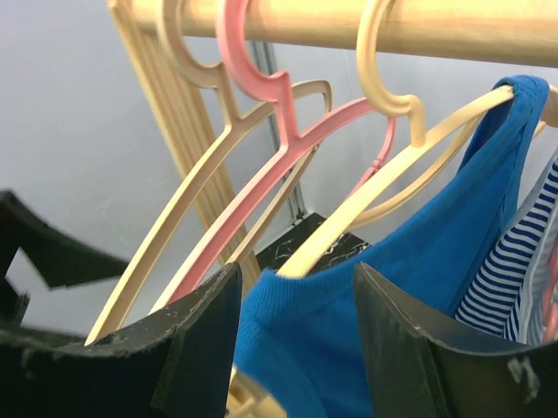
Query: how much left or right till im lined up with the striped cloth at pixel x=489, y=307
I need it in inches. Say it as you would aloud.
Result: Right six inches.
Query: How much approach distance remains between the fingertips and the striped cloth at pixel x=489, y=307 (inches)? Say it as you would aloud.
Result: Two inches.
Query: how far is the hand from the plain blue garment at pixel x=299, y=348 at the finger tips
I need it in inches. Say it as you would aloud.
Result: Three inches.
